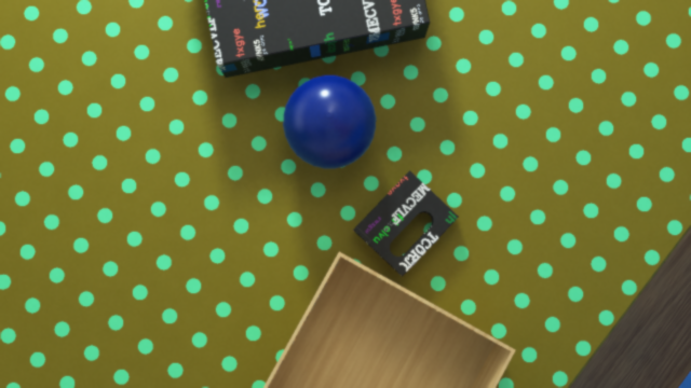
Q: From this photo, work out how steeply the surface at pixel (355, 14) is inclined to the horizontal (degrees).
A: 0 degrees
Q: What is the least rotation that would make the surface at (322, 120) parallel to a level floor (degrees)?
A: 10 degrees
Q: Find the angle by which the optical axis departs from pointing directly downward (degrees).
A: 5 degrees
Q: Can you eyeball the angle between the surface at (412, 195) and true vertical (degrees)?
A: 90 degrees
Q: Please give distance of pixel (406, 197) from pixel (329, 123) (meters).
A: 0.09 meters
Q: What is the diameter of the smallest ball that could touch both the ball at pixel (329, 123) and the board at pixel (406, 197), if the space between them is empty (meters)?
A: 0.03 meters
